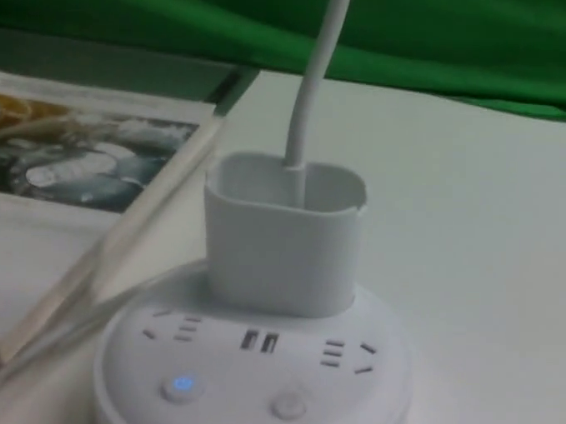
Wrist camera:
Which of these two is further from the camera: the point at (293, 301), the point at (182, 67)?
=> The point at (182, 67)
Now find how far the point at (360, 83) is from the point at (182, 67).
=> 141 millimeters
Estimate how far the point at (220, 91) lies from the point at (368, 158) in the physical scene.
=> 132 millimeters
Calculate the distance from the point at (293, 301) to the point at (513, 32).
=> 333 millimeters
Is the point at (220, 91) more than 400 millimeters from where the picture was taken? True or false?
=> True
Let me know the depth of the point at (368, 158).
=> 511 millimeters
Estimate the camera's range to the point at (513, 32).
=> 557 millimeters
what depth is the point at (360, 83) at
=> 602 millimeters
